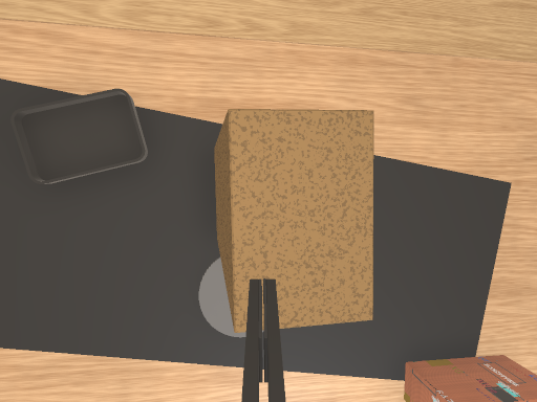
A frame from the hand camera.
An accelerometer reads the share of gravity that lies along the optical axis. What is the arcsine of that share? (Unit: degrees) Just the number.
79

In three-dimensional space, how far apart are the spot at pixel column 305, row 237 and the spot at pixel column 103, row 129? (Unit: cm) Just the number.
30.5

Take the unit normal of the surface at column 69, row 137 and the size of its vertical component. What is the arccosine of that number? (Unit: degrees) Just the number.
0

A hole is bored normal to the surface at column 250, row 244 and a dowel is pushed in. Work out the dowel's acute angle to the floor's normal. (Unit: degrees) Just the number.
0

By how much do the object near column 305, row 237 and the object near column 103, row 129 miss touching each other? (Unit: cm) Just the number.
7.2

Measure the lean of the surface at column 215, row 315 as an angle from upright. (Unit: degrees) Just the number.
90

